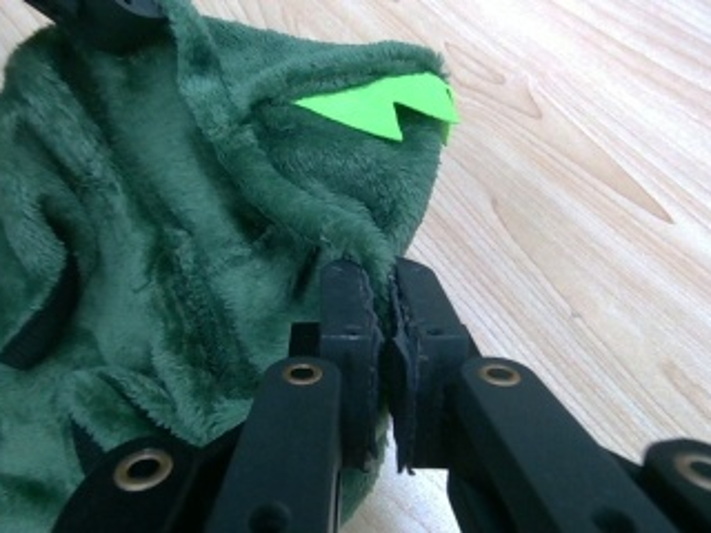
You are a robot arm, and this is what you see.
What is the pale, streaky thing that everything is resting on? A light wood-grain surface
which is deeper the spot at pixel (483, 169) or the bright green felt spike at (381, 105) the spot at pixel (483, 169)
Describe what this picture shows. Black gripper jaws are closed around part of a fuzzy dark green cloth item with a bright green jagged trim, lying on a light wood-grain surface.
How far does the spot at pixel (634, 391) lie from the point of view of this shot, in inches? roughly 7.1 inches
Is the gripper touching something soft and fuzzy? Yes, its black jaws are on a fuzzy dark green fabric.
